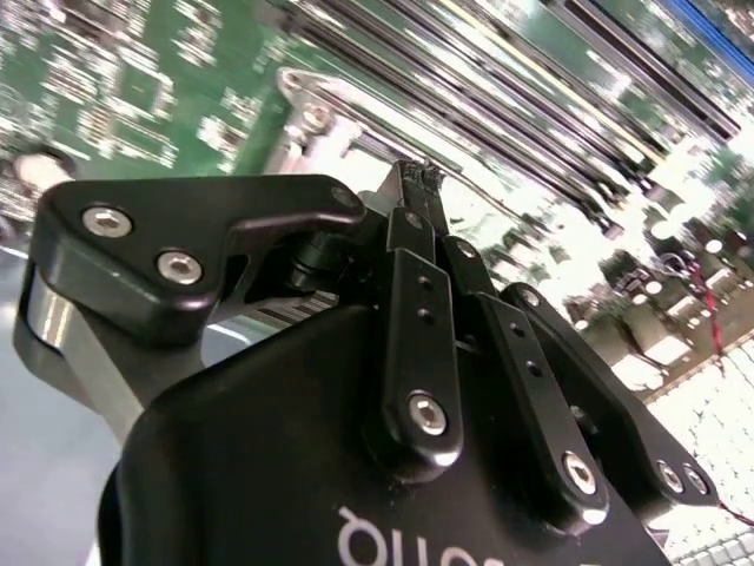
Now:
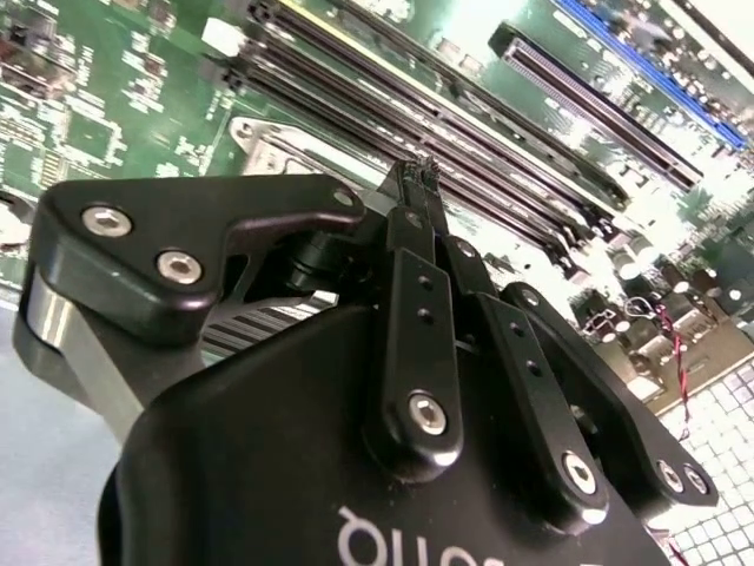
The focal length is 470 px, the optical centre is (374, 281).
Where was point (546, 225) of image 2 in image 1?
[581, 183]
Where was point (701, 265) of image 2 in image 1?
[732, 227]
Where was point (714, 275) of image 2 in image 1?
[744, 237]
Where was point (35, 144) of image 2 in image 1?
[86, 97]
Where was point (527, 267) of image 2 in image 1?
[560, 227]
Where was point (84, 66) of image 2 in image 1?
[140, 16]
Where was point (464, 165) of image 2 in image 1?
[506, 120]
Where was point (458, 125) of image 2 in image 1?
[502, 77]
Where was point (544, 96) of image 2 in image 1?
[586, 47]
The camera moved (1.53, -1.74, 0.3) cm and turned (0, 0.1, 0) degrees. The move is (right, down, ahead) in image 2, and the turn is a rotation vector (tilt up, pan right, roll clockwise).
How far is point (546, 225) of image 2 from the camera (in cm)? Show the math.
Match in image 1: (581, 183)
Lens distortion: small
With the camera's turn undone = (581, 183) rotated by (0, -0.1, 0) degrees = (580, 183)
Disparity in y = 183 − 225 = -42 px
Pixels from centre = 183 − 281 = -98 px
Depth = (focal length × move down − pixels from centre × move ahead) / disparity = (470 × (-1.74) − (-98) × 0.3) / (-42) = (-817.8 − (-29.4)) / (-42) = -788.4 / (-42) = 18.8 cm
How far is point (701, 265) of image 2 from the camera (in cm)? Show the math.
Match in image 1: (732, 227)
Lens distortion: small
With the camera's turn undone = (732, 227) rotated by (0, -0.1, 0) degrees = (731, 227)
Disparity in y = 227 − 265 = -38 px
Pixels from centre = 227 − 281 = -54 px
Depth = (focal length × move down − pixels from centre × move ahead) / disparity = (470 × (-1.74) − (-54) × 0.3) / (-38) = (-817.8 − (-16.2)) / (-38) = -801.6 / (-38) = 21.1 cm
